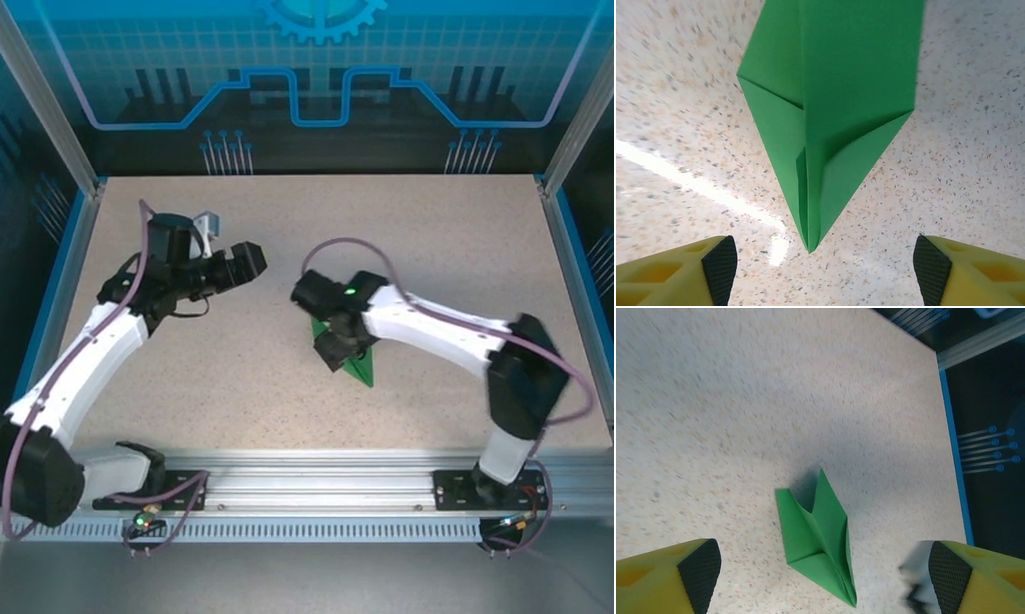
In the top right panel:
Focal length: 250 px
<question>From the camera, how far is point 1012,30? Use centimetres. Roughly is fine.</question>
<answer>approx. 19 centimetres</answer>
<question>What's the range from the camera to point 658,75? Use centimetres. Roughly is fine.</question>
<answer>approx. 15 centimetres</answer>
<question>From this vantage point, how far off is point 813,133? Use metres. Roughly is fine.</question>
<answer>approx. 0.17 metres</answer>
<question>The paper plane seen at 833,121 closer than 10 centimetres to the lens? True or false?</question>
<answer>false</answer>
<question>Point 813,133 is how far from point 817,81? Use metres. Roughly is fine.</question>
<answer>approx. 0.03 metres</answer>
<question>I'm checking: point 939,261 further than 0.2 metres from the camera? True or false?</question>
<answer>false</answer>
